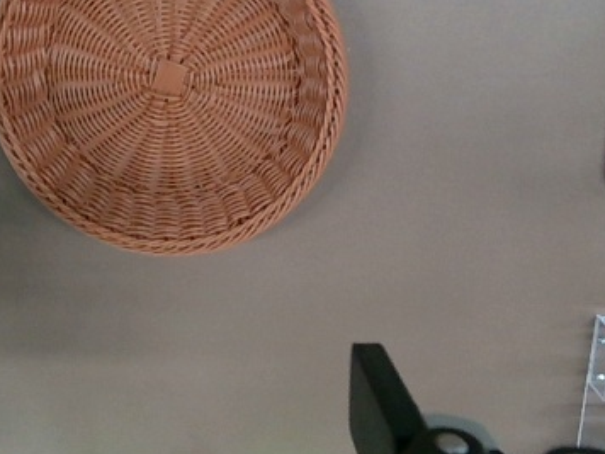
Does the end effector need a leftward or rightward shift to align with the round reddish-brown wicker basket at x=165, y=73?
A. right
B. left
B
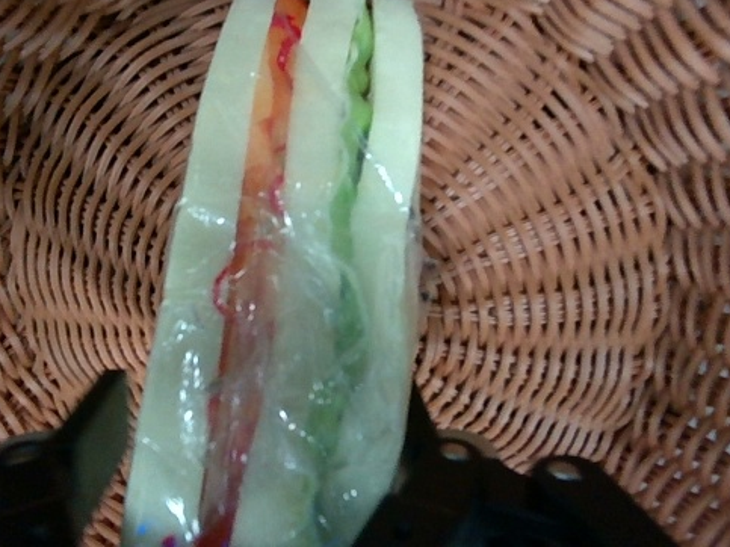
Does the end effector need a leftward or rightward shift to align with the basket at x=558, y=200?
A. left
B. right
B
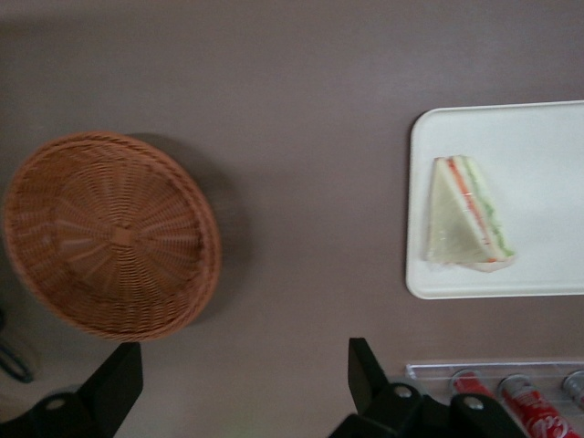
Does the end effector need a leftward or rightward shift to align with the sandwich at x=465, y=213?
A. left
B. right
B
